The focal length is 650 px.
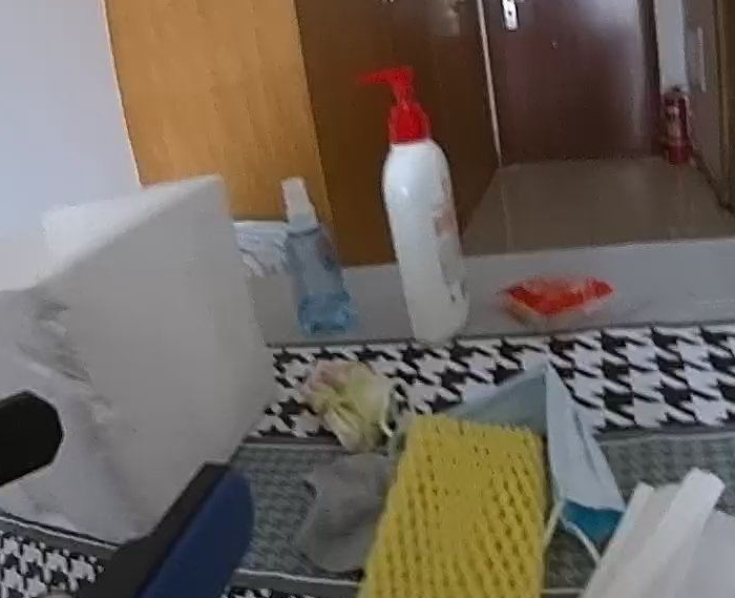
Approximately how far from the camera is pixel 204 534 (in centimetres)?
9.7

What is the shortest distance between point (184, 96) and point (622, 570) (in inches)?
64.45

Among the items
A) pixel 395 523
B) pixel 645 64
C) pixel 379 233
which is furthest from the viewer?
pixel 645 64

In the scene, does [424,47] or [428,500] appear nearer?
[428,500]

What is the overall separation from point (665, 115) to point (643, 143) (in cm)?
26.0

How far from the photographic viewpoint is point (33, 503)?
0.36 metres

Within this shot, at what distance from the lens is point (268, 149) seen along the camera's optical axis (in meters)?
1.60

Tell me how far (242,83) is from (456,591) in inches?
59.11

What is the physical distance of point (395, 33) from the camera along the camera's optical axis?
6.957 ft

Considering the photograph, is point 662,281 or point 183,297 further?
point 662,281

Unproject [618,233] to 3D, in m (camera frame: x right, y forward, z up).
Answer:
(1.057, 2.566, 0.278)

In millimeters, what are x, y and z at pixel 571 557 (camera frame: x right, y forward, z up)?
(88, 264, -118)

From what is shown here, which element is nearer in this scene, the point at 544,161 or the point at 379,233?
the point at 379,233

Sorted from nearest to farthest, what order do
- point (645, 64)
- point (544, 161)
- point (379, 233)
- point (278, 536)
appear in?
point (278, 536) → point (379, 233) → point (645, 64) → point (544, 161)

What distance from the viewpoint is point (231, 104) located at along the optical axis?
1575 mm

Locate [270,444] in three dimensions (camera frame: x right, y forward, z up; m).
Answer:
(-0.065, 0.408, -0.092)

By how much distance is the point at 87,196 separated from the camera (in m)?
1.57

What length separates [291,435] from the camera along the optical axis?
409 mm

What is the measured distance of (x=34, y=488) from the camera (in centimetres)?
34.6

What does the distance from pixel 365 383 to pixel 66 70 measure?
1.48m

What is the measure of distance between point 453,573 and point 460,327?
260 mm

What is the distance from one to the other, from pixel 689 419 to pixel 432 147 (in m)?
0.25

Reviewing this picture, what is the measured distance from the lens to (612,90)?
350.8 cm
